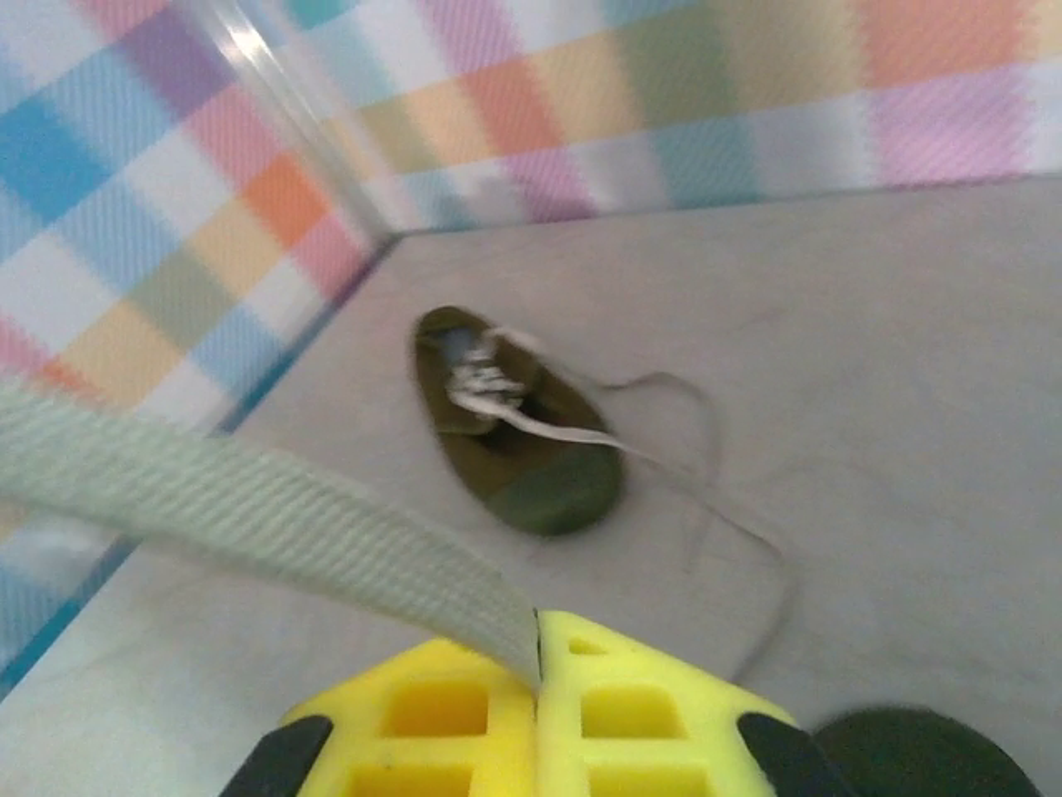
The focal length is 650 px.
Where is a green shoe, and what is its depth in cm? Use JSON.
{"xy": [543, 485], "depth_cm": 39.2}
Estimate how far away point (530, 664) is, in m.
0.072
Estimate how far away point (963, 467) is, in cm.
32.2
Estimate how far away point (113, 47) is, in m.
0.636
